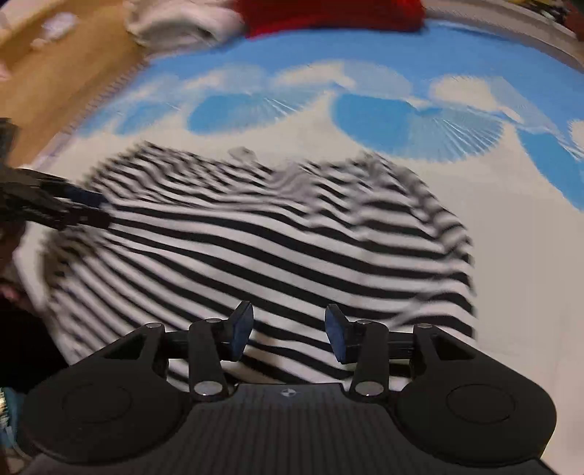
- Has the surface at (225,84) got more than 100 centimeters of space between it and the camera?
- Nope.
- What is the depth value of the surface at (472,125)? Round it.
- The depth is 31 centimeters.
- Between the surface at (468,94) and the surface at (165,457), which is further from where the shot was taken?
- I think the surface at (468,94).
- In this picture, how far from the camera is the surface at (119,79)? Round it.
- It's about 92 centimeters away.
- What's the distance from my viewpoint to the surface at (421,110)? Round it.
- That's 34 centimeters.
